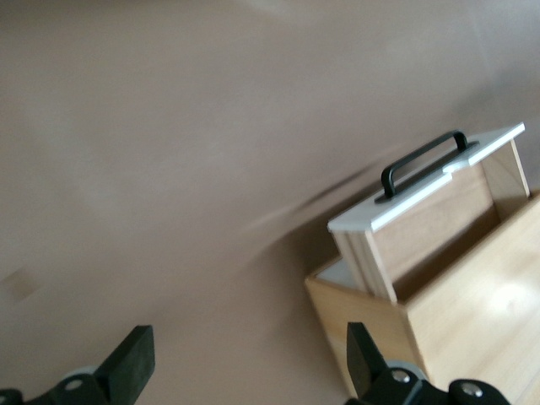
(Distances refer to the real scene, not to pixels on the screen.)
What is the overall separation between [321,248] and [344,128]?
0.211m

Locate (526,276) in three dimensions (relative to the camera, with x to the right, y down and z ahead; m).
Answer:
(0.344, 0.095, 0.440)

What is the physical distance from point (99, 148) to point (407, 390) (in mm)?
412

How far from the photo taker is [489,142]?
1.407 feet

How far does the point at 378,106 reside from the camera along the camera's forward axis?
0.603 m

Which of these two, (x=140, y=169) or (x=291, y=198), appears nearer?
(x=140, y=169)

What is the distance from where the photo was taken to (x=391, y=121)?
61.7cm

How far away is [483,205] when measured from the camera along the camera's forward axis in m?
0.501

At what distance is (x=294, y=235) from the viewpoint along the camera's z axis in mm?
520

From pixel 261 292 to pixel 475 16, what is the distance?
771mm

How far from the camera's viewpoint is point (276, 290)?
0.506 m

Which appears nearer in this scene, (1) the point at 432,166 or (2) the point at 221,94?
(1) the point at 432,166

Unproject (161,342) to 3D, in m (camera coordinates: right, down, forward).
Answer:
(-0.147, 0.180, 0.429)

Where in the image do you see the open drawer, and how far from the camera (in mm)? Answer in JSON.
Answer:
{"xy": [430, 228], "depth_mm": 457}

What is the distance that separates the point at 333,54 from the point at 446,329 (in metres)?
0.453

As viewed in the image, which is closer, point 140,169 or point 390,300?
point 390,300

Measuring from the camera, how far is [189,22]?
1.467ft

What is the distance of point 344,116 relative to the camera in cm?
56.8
